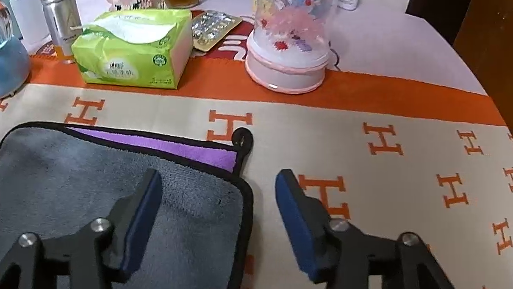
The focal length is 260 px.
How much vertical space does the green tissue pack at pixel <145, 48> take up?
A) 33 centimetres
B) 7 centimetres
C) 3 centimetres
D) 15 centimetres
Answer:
B
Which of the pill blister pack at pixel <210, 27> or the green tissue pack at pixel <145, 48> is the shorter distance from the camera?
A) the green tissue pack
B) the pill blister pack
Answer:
A
